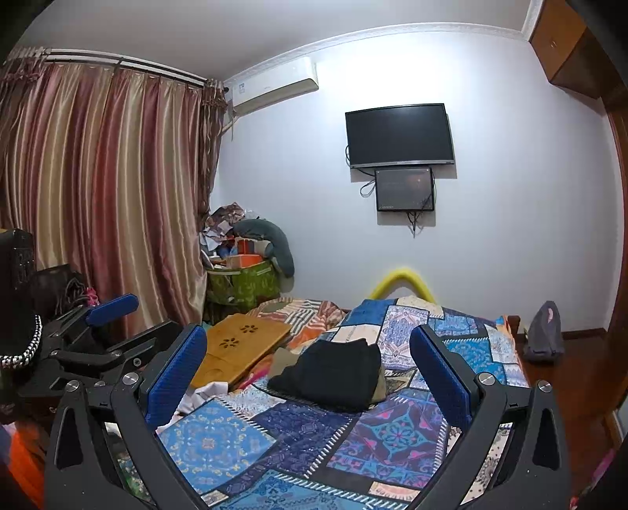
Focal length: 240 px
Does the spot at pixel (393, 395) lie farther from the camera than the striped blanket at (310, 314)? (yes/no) No
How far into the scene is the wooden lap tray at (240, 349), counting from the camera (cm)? In this image, the depth of the wooden lap tray at (240, 349) is roughly 85.3 centimeters.
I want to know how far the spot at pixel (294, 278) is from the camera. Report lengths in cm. From the lens, the spot at pixel (294, 278) is about 204.5 centimeters away.
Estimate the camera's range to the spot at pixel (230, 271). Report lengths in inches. The range from the camera to the spot at pixel (230, 271) is 68.7 inches.
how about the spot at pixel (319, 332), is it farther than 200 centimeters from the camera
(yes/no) No
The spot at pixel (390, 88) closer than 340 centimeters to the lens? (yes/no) Yes
